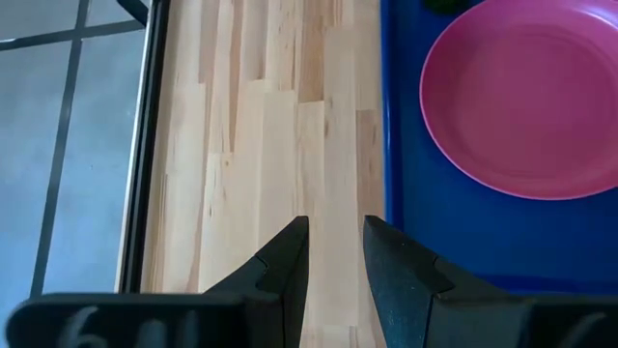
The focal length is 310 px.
Question: how far the point at (31, 41) from the point at (230, 196)
In cm, please. A rough figure will do. Say it as you would aloud.
Answer: Two hundred twenty-four centimetres

Question: From the camera's point of view, which is nearer: the point at (67, 227) or the point at (585, 28)?
Answer: The point at (585, 28)

Question: For this image, determine the depth of the point at (319, 126). In cm, please. A rough figure will do. Say it as you would aloud.
Answer: Forty-four centimetres

Question: Looking at this photo, what's the depth of the point at (31, 41), in cm? A rough figure will do. Say it as you would aloud.
Answer: One hundred eighty-four centimetres

Question: how far apart the point at (361, 290) and the point at (67, 227)
In cm, please. A rough figure will do. Say it as you would aloud.
Answer: One hundred sixty-six centimetres

Question: So which is further, the point at (230, 196) or the point at (290, 282)?
Answer: The point at (230, 196)

Question: So how far away from us is the point at (361, 290) in this picture, in cm? A rough figure will do. Say it as you would aloud.
Answer: Thirty-nine centimetres

